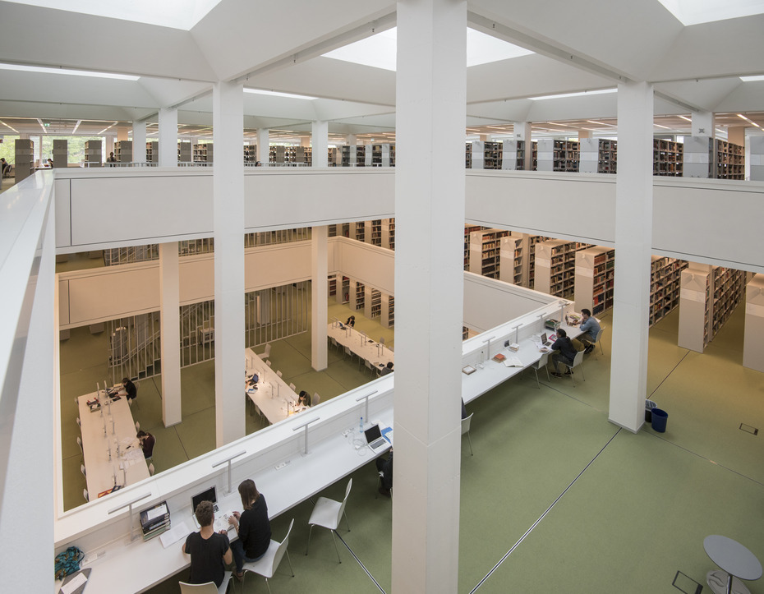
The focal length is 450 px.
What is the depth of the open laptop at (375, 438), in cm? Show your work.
Endpoints: (369, 427), (379, 447)
Physical size ≈ 26.4 cm
Size in the image = sqrt((379 - 369)^2 + (447 - 427)^2) = 22 px
Depth = focal length * physical size / size in the image = 450 * 26.4 / 22 = 540.0 cm
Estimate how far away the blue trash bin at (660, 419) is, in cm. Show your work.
Endpoints: (659, 408), (659, 432)
Physical size ≈ 33.7 cm
Size in the image = 432 - 408 = 24 px
Depth = focal length * physical size / size in the image = 450 * 33.7 / 24 = 631.9 cm
